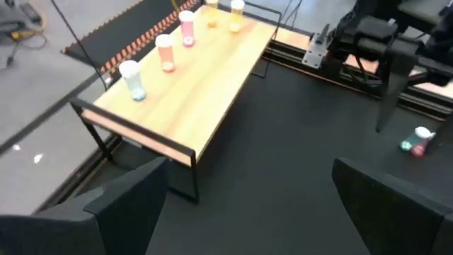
Q: Coming at the pink bottle @ (164, 41) from the side opposite the gripper: is that from the left or right in the image?
A: left
Q: A hand reaching in from which edge of the photo is more likely to knock the white cap @ (129, 66), right or left?
A: left
